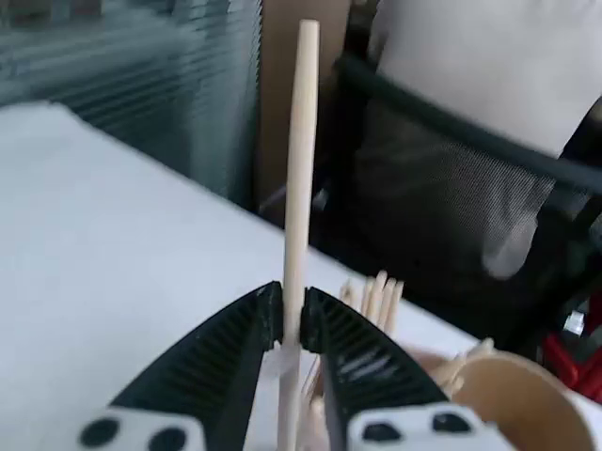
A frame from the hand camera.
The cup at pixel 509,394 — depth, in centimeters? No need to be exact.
It's roughly 26cm from the lens.

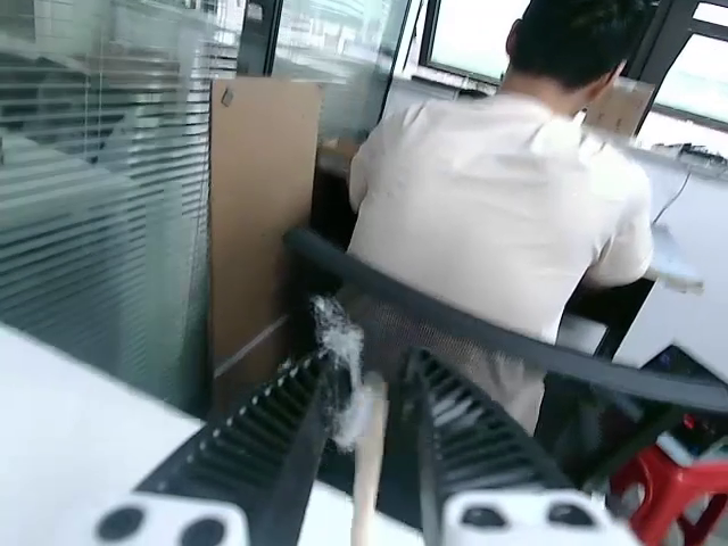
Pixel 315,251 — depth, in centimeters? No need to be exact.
It's roughly 54cm from the lens.

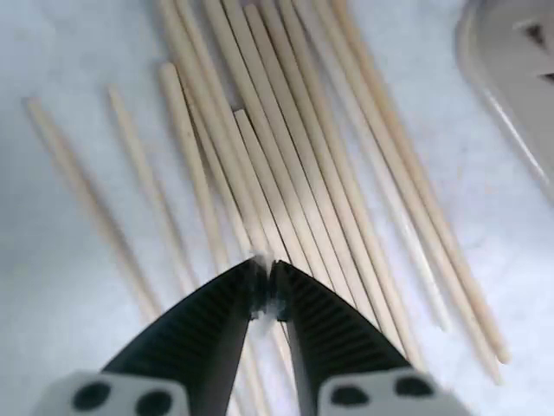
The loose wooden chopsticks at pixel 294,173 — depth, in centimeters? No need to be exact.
It's roughly 15cm from the lens.

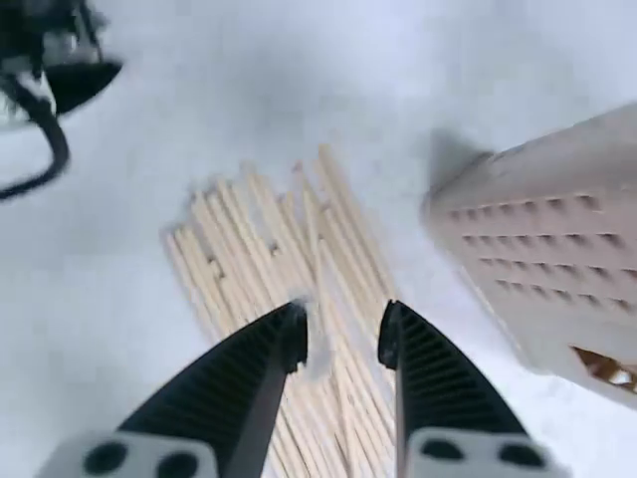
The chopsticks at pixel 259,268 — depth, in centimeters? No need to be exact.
It's roughly 25cm from the lens.

